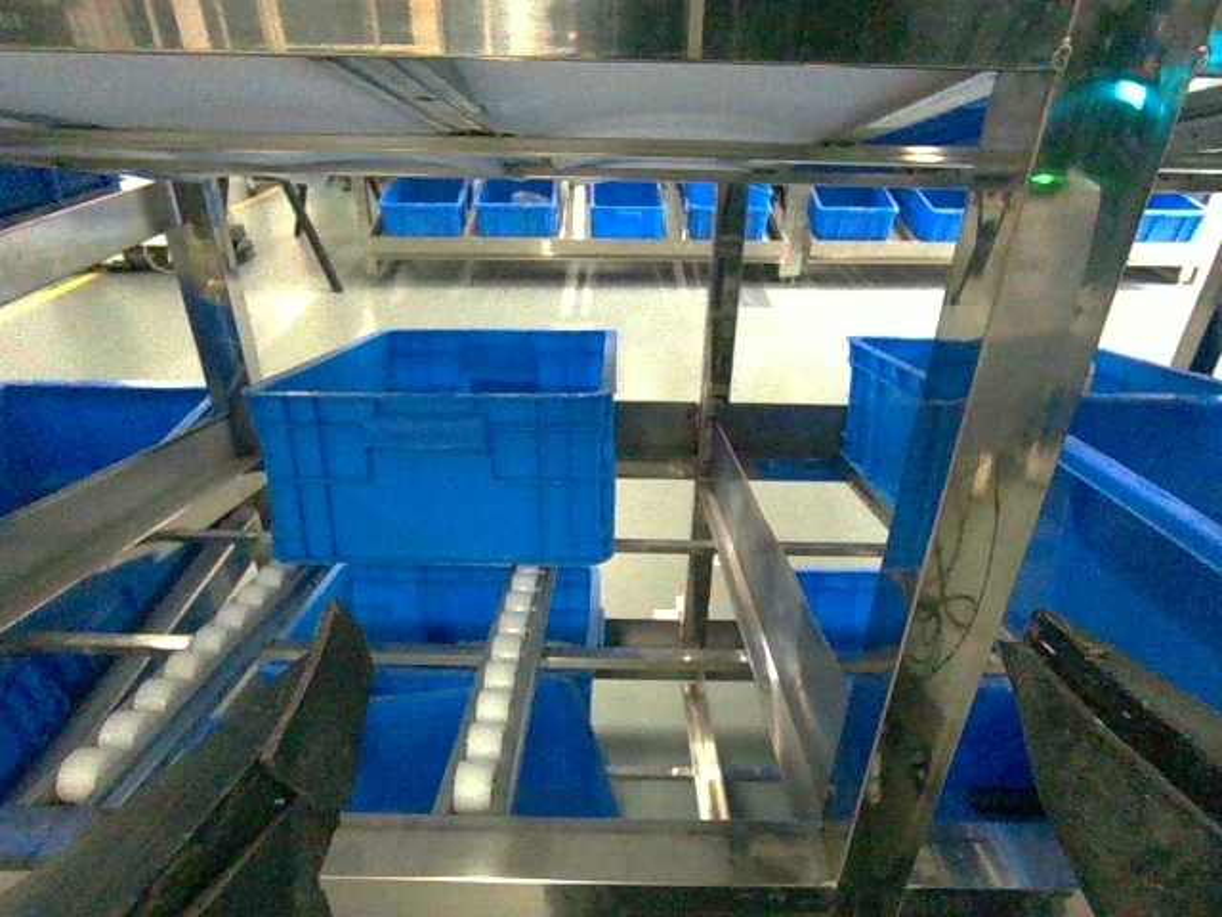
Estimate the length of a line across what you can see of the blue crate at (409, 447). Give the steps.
Physical size ≈ 30.5 cm
Edges: (264, 447), (613, 447)
Apparent size = 613 − 264 = 349 px
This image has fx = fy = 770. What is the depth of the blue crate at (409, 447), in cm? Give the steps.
Depth = focal length × physical size / apparent size = 770 × 30.5 / 349 = 67.3 cm
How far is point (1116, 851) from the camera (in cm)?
8.0
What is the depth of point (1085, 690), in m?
0.085
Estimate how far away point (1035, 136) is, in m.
0.217
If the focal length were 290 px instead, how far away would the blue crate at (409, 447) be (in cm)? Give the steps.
Depth = focal length × physical size / apparent size = 290 × 30.5 / 349 = 25.3 cm
